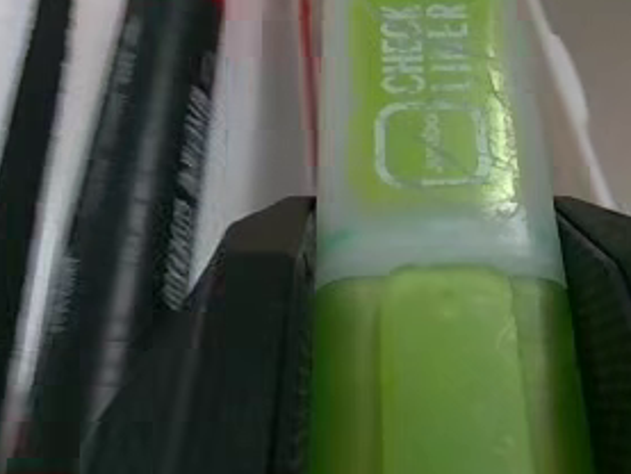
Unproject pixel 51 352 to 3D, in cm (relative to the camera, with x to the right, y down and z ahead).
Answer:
(-3.5, 1.5, 12.1)

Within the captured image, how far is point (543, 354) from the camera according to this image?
78 millimetres

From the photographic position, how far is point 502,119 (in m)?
0.094

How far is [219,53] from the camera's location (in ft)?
0.566

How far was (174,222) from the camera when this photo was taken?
138mm

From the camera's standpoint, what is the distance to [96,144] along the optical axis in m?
0.144

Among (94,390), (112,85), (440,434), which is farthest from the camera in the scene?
(112,85)

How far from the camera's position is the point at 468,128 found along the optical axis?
0.093 metres

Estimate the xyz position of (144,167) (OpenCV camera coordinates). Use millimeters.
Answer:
(-26, -11, 139)

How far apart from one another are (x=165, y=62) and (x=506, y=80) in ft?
0.239

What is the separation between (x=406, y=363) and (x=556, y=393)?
1.3 centimetres

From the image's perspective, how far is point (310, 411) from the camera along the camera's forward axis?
0.081 m

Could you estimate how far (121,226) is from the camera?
0.432 feet

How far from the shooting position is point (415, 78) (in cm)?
9.8

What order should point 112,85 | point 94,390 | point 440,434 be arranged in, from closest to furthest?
1. point 440,434
2. point 94,390
3. point 112,85

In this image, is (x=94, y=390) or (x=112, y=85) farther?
(x=112, y=85)

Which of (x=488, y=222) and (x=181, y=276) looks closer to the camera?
(x=488, y=222)

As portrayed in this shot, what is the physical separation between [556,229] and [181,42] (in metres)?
0.089

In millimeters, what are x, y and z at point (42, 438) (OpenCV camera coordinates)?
(-33, 24, 114)

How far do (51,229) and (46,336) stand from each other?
0.105 feet

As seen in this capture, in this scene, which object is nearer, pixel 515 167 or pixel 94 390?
pixel 515 167

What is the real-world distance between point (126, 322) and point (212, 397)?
0.059 m

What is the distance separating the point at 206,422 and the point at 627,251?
0.039 meters
